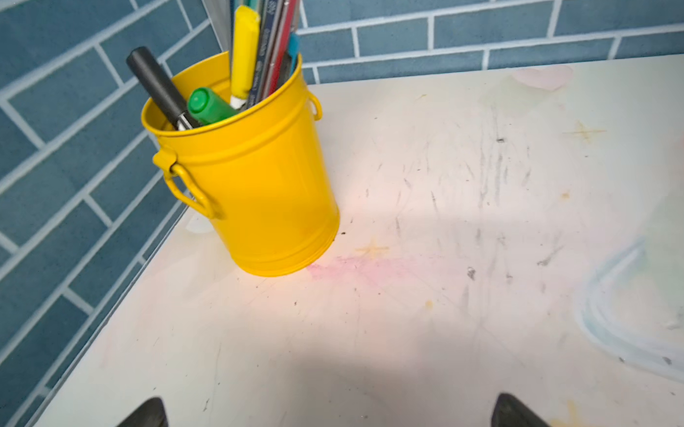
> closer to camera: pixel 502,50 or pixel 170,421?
Pixel 170,421.
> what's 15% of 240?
36
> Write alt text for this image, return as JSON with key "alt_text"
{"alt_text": "Yellow bucket of pens and markers on a scuffed white surface beside a blue brick-pattern wall"}
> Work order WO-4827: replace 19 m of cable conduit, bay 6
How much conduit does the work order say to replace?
The work order says to replace 19 m of conduit.
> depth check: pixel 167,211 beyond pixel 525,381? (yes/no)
Yes.
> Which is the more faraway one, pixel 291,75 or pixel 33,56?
Pixel 33,56.
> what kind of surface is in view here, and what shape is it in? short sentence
It's a white tabletop-like surface with scratches, dark scuffs and faint coloured stains.
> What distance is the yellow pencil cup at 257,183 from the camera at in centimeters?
18.4 centimeters.
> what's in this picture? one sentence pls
A yellow bucket with small side handles holds pens and markers on a stained, scratched white surface, with a blue brick-pattern wall behind it.
